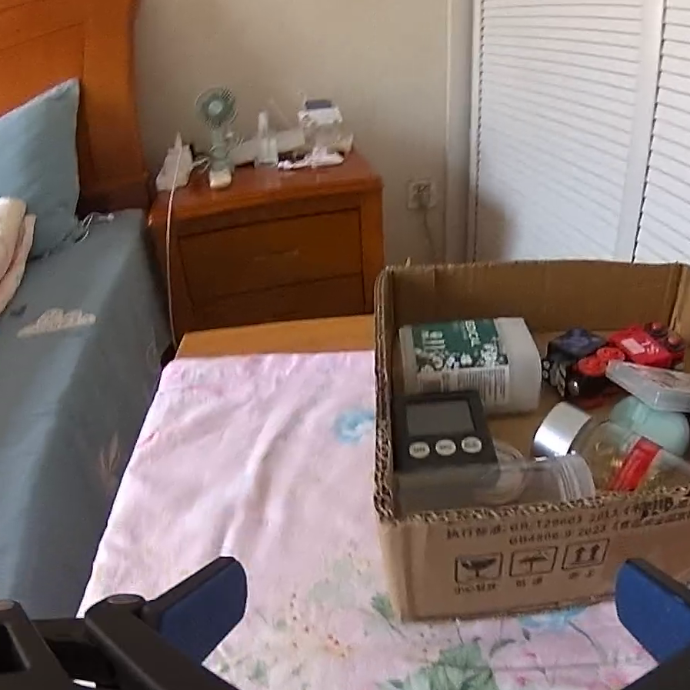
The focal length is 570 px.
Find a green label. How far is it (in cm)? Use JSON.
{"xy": [469, 361], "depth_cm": 33.2}
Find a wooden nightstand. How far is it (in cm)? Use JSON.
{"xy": [277, 242], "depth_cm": 107.0}
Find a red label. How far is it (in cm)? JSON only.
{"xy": [631, 458], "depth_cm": 26.6}
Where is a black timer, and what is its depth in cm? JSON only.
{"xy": [438, 438], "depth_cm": 30.3}
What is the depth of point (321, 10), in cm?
110.1
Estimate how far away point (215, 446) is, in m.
0.360
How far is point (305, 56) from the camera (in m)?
1.166
